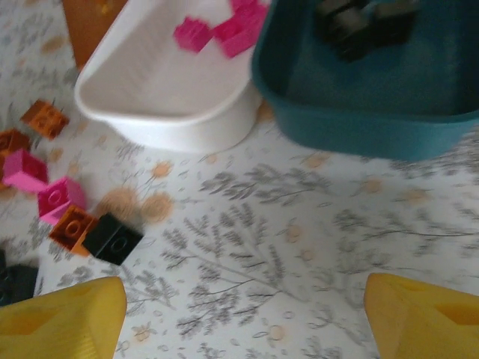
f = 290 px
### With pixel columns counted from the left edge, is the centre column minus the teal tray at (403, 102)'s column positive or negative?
negative

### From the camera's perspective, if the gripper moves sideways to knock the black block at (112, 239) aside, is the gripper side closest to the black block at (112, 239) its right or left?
left

